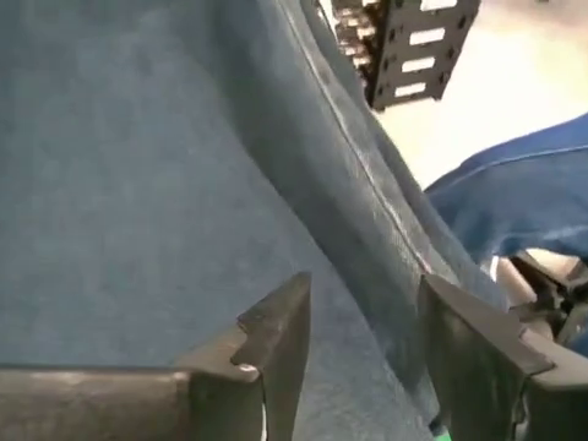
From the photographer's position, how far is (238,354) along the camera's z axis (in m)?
0.064

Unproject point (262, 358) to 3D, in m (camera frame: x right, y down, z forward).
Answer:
(-0.005, 0.021, 0.062)

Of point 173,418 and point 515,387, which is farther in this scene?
point 515,387

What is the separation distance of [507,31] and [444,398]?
183.9cm

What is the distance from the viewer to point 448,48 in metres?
0.483

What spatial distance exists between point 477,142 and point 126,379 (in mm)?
1413

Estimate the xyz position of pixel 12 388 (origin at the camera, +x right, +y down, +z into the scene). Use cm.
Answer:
(-2.5, 1.5, 3.7)

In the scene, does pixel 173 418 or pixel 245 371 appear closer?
pixel 173 418

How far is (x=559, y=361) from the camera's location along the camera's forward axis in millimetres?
58

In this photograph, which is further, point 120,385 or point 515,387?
point 515,387

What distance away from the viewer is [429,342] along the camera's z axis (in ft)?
0.301

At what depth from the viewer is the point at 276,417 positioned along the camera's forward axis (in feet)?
0.221

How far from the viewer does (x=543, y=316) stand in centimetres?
96.5

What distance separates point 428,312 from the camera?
9.2cm

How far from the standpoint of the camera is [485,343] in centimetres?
6.5

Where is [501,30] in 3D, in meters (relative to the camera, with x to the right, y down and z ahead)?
(0.828, -0.760, 1.530)

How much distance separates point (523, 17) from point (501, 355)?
194.7 cm

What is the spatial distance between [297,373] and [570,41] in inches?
76.28

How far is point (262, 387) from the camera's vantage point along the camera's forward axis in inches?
2.30

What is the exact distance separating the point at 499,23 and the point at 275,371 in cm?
188.3

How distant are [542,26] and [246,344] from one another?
1.957m
